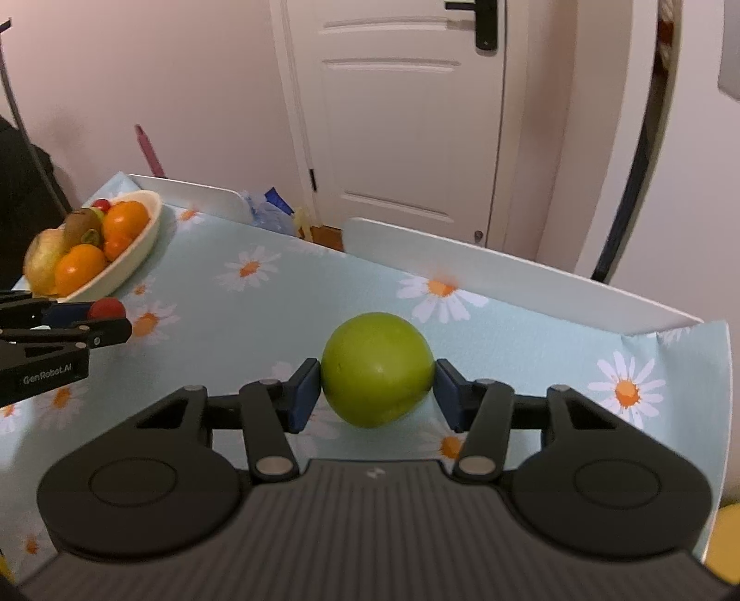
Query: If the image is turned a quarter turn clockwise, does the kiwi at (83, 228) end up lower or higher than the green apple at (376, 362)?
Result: Higher.
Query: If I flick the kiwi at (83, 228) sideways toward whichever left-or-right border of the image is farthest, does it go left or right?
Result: Right.
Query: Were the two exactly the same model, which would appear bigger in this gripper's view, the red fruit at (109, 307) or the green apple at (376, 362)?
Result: The green apple.
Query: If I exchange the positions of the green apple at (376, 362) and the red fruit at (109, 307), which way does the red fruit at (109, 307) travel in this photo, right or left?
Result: Right.
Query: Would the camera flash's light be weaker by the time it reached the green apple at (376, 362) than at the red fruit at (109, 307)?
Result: No.
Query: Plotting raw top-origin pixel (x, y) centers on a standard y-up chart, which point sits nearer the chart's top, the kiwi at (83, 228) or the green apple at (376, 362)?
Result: The green apple.
